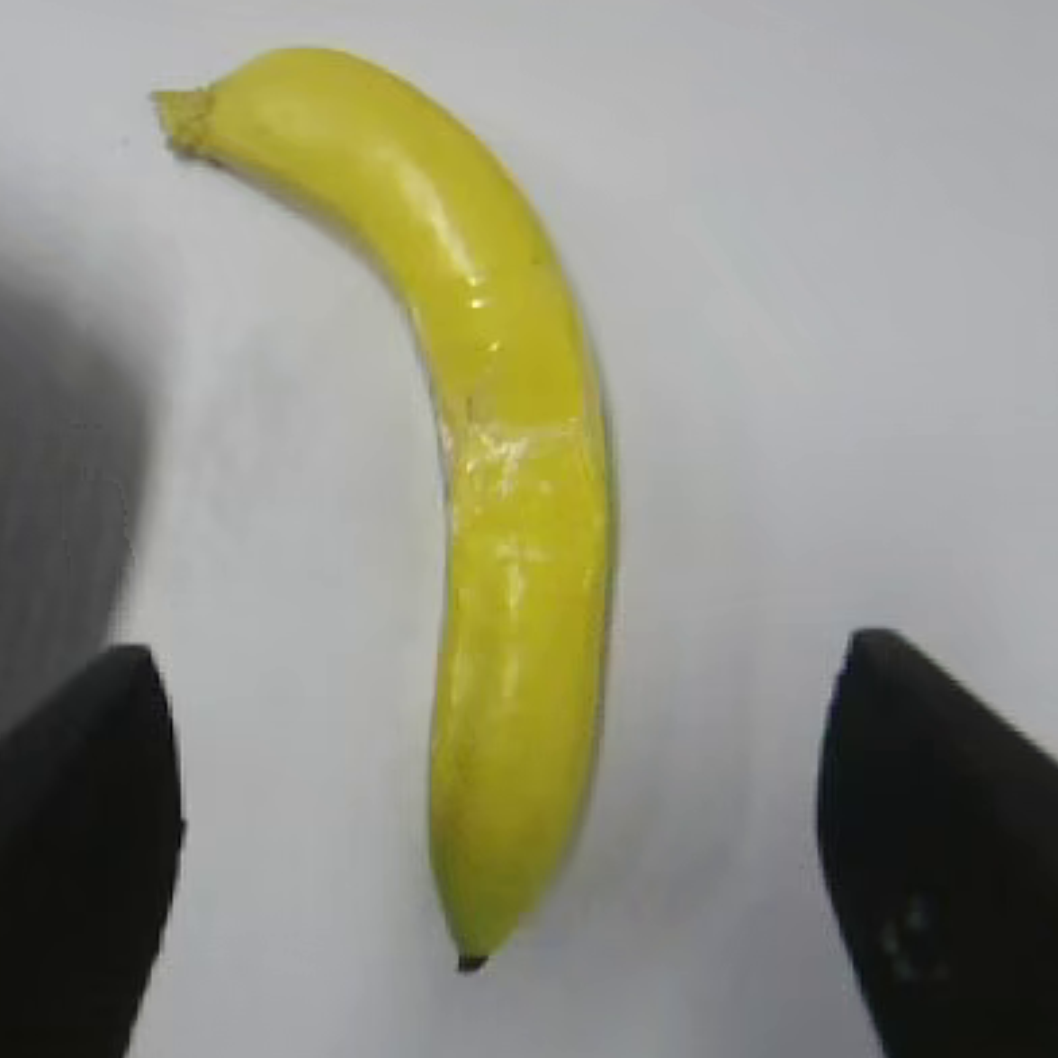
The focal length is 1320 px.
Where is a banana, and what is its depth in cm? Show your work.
Pixel: (514, 497)
Endpoints: (310, 49), (584, 817)
Span in the image = sqrt((584 - 310)^2 + (817 - 49)^2) = 815 px
True span: about 14.7 cm
Depth = focal length * true span / span in the image = 1320 * 14.7 / 815 = 23.8 cm
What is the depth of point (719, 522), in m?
0.266
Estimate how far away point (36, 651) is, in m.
0.249
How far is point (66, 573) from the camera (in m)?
0.250
